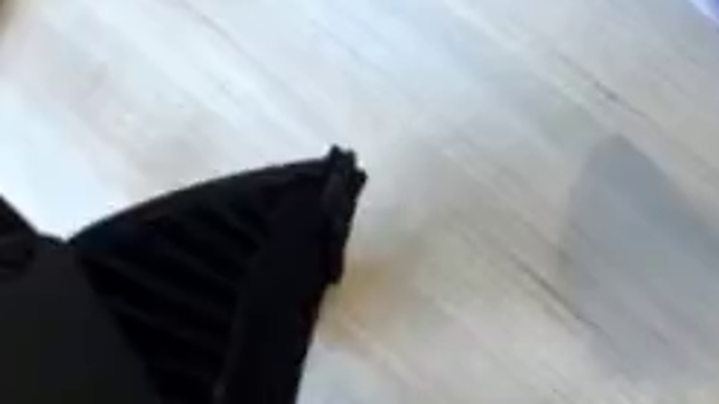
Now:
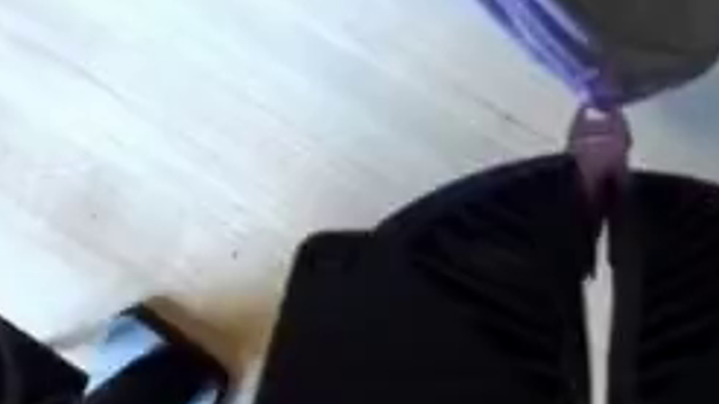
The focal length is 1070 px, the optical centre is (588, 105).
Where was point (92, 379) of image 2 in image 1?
hidden
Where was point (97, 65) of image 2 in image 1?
[225, 16]
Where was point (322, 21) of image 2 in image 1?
out of view
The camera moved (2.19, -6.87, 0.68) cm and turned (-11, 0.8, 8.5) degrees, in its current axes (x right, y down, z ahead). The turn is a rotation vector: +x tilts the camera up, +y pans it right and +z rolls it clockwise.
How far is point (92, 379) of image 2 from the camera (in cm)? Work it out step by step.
Match in image 1: hidden, so can't triangulate
Depth by eye ≈ 38.1 cm
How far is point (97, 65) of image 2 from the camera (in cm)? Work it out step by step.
Match in image 1: (225, 16)
Lens distortion: small
Corrected for the turn = (225, 16) rotated by (11, -0.8, -8.5) degrees = (172, -138)
Parallax in y = -138 − 65 = -203 px
Pixels from centre = -138 − 105 = -243 px
Depth = (focal length × move down − pixels from centre × move ahead) ÷ parallax = (1070 × (-6.87) − (-243) × 0.68) ÷ (-203) = (-7350.9 − (-165.24)) ÷ (-203) = -7185.66 ÷ (-203) = 35.4 cm
